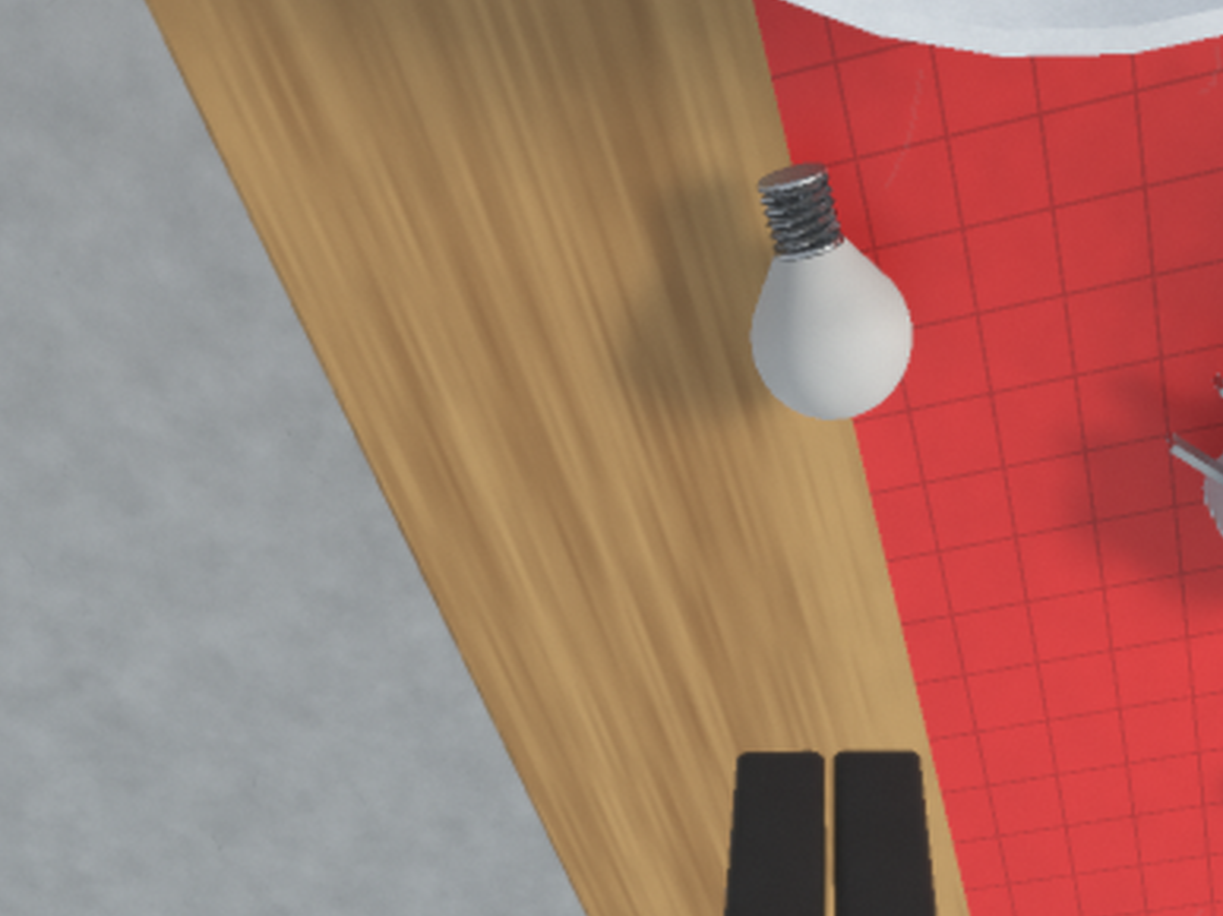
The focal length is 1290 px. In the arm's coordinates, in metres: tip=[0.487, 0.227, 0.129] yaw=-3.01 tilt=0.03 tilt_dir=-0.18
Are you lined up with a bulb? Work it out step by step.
Bulb: at (823, 307)
Spot straight below the gripper: (845, 336)
Gap right in the picture ≈ -0.004 m
Gap up in the picture ≈ 0.003 m
Picture right, in the arm's axes = (cos(yaw), sin(yaw)) = (cos(-3.01), sin(-3.01)) = (-0.991, -0.131)
Picture up, in the arm's axes = (-sin(yaw), cos(yaw)) = (0.131, -0.991)
Move = gap right × picture right + gap up × picture up = -0.004 × (-0.991, -0.131) + 0.003 × (0.131, -0.991) = (0.004, -0.002) m
Goal = tip + move = (0.487, 0.227) + (0.004, -0.002) = (0.491, 0.225) m
Length of the move = √(0.004² + (-0.002)²) = 0.004 m
Lined up (within 0.02 m)? 0.004 < 0.02, so yes
